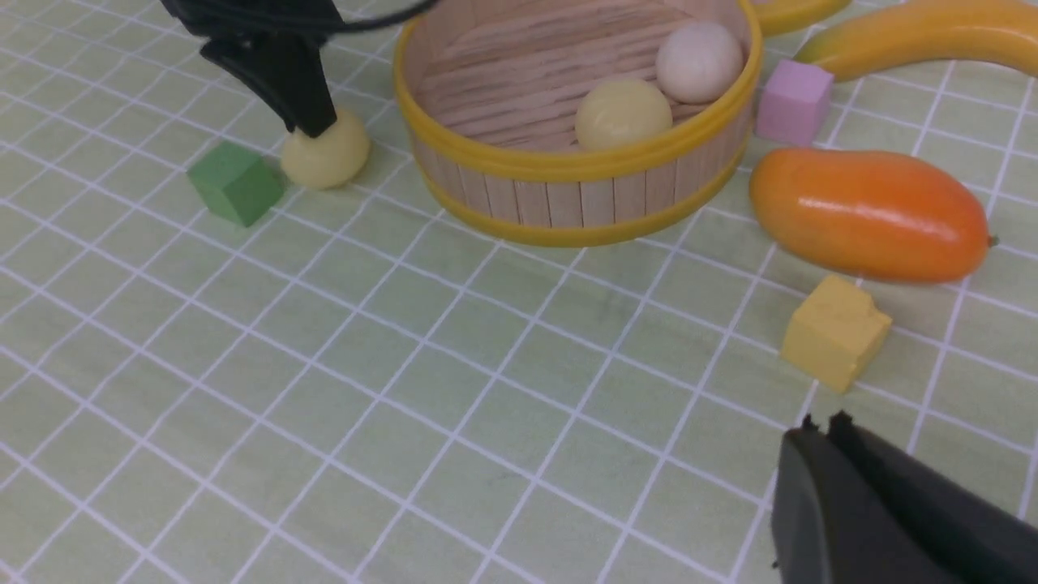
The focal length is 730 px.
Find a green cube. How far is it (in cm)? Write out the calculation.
Position in the image: (239, 187)
Endpoints: (209, 152), (262, 215)
Apparent size = sqrt((262 - 209)**2 + (215 - 152)**2) = 82 px
Actual size ~ 5.0 cm
Distance = focal length * actual size / apparent size = 730 * 5.0 / 82 = 44.5 cm
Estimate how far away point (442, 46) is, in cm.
50.8
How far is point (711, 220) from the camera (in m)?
0.431
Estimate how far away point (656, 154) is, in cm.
38.4
